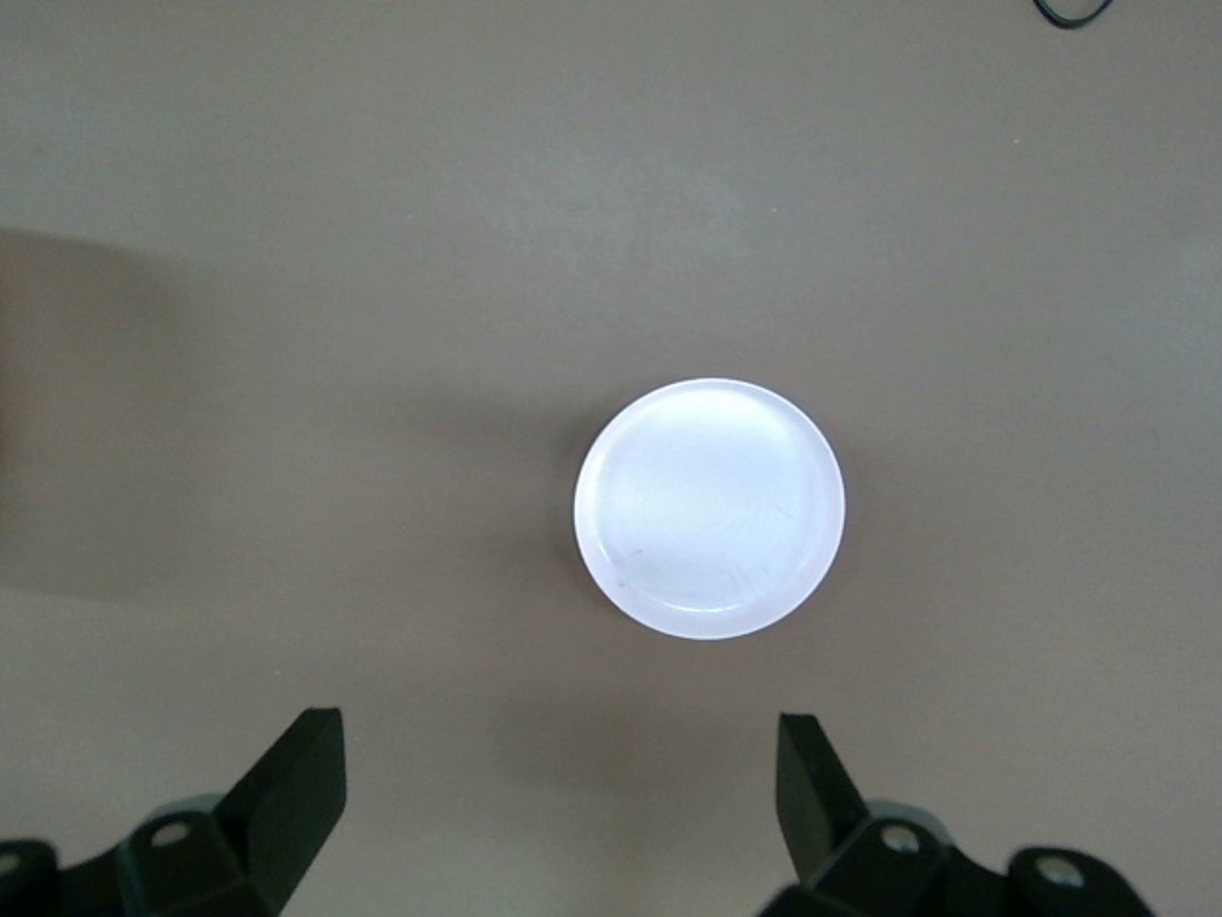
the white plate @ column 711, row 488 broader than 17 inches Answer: no
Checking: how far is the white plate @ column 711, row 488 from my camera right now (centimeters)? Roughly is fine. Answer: 51 centimeters or so.
